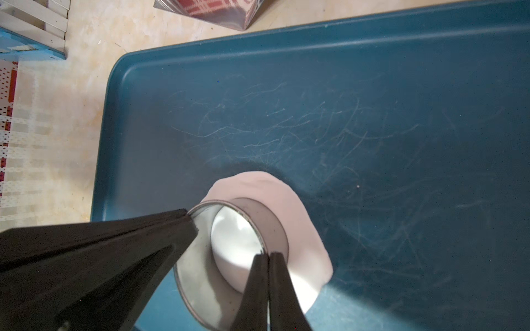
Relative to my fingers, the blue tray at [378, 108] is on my right.
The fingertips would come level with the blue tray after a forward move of five centimetres.
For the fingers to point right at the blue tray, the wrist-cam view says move up.
